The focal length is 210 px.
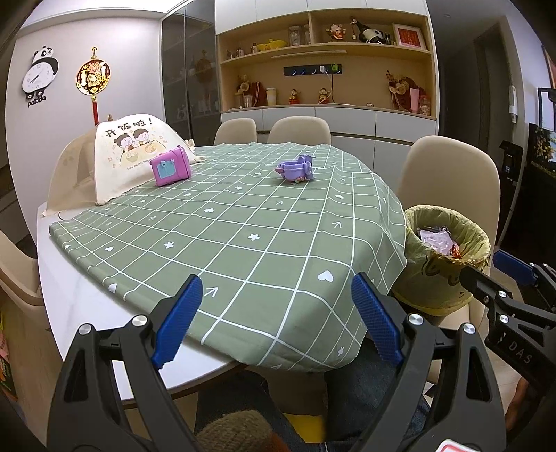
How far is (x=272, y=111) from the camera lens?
4.704 ft

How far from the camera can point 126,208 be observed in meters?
0.367

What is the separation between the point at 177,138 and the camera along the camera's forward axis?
0.623 meters

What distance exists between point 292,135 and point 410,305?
3.528 feet

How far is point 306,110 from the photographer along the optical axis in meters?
1.324

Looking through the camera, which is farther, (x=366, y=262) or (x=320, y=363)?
(x=366, y=262)

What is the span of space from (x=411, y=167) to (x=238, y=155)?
597 mm

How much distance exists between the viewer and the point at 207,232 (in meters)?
0.272

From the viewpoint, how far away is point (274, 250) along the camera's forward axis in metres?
0.234

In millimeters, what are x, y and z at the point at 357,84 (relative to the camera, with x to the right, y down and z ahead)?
(609, -1030, 1277)

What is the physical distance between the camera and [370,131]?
1192mm

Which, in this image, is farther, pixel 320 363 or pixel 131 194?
pixel 131 194

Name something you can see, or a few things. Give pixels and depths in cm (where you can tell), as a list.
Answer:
- purple toy (295, 170): 40.3 cm
- pink toy case (170, 168): 44.6 cm
- cream mesh food cover (115, 163)
- yellow-green bag (431, 274): 29.1 cm
- green checked tablecloth (243, 243): 24.8 cm

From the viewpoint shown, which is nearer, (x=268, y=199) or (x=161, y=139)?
(x=268, y=199)

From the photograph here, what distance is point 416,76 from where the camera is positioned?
3.386ft

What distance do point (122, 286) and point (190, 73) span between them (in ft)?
7.035

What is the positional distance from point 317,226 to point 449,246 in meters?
0.315

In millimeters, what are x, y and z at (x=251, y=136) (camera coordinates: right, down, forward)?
(-171, -579, 1362)
